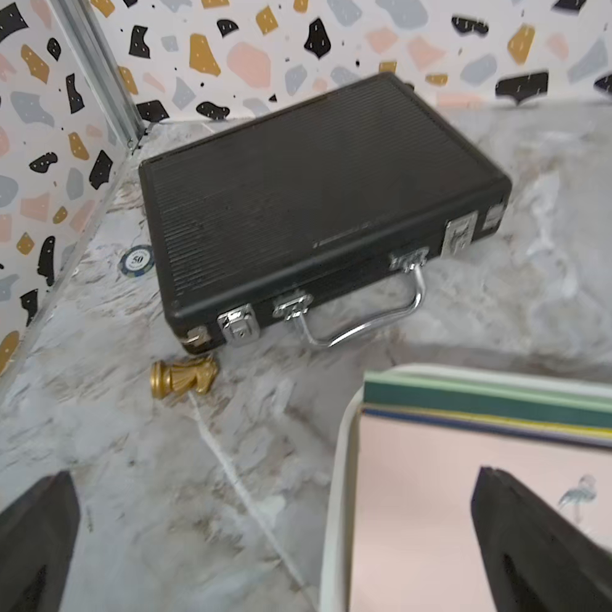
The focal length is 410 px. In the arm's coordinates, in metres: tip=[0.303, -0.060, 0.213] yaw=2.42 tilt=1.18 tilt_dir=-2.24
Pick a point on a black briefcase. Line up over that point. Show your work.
Black briefcase: pixel (312, 201)
Spot straight below the gripper: (319, 582)
Error right in the picture ≈ 0.015 m
Error up in the picture ≈ 0.240 m
Picture right, in the arm's axes = (cos(yaw), sin(yaw)) = (cos(2.42), sin(2.42)) = (-0.751, 0.661)
Picture up, in the arm's axes = (-sin(yaw), cos(yaw)) = (-0.661, -0.751)
Move = error right · picture right + error up · picture up = 0.015 · (-0.751, 0.661) + 0.240 · (-0.661, -0.751) = (-0.170, -0.170) m
New position = tip + move = (0.303, -0.060) + (-0.170, -0.170) = (0.133, -0.230) m
Length of the move = √((-0.170)² + (-0.170)²) = 0.240 m
Lined up already (within 0.02 m)? 0.240 ≥ 0.02, so no
